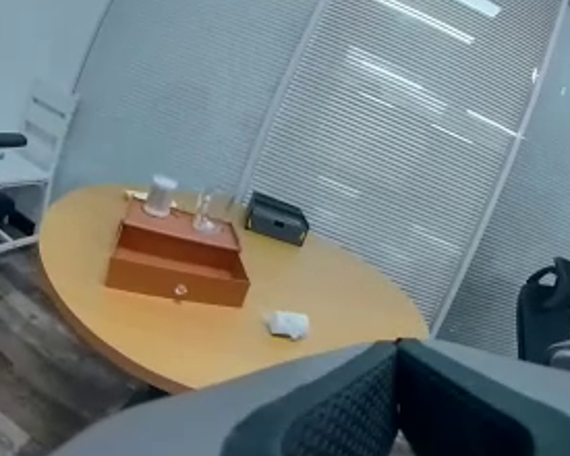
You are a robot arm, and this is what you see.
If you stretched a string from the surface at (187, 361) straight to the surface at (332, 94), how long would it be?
1.16 meters
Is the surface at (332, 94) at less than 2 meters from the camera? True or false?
true
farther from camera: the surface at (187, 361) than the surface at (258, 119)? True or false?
false
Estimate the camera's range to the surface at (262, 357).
0.49 meters
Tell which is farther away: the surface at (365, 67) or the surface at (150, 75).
the surface at (150, 75)
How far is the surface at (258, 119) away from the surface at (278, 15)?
0.49 meters
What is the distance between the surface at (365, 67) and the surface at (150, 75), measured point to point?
1.02 meters
